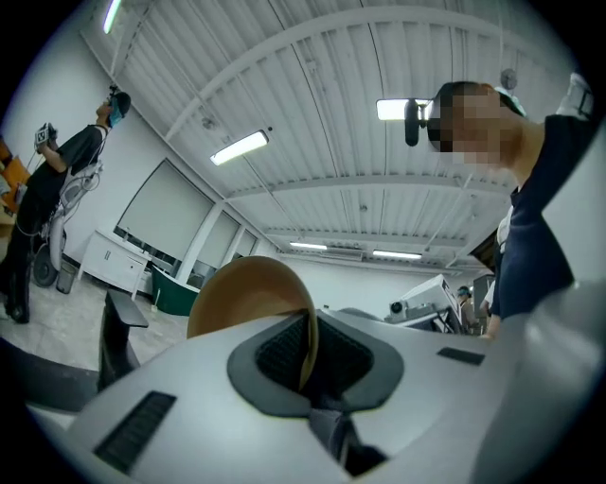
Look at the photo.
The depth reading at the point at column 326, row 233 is 3.87 m.
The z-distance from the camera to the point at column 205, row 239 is 3.01 m.
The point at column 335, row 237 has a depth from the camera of 3.70 m.
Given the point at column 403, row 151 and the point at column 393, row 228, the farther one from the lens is the point at column 393, row 228.
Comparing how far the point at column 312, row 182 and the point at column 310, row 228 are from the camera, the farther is the point at column 310, row 228.
